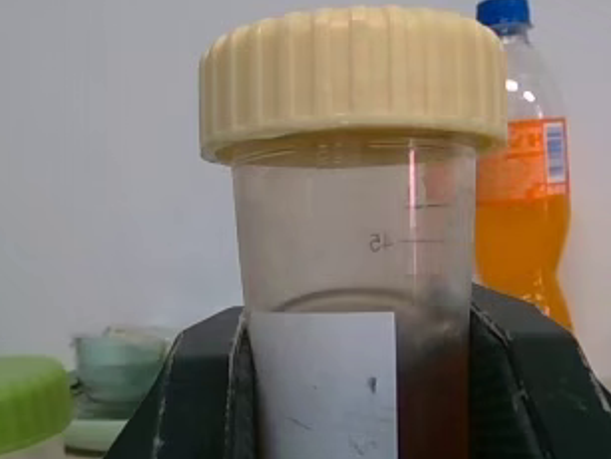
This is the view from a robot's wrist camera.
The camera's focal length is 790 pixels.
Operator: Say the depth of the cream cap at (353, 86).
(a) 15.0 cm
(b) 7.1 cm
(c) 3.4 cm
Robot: b
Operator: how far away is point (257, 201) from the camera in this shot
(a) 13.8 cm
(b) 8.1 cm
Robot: b
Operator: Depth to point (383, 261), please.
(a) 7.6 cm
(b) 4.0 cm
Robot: a
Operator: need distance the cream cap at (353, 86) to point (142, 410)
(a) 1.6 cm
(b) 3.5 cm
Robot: b
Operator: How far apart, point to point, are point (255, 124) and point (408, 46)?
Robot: 1.6 cm
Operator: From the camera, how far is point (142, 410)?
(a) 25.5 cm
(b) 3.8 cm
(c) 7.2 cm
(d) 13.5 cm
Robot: c
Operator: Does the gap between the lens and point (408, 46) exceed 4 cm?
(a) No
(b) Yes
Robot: b
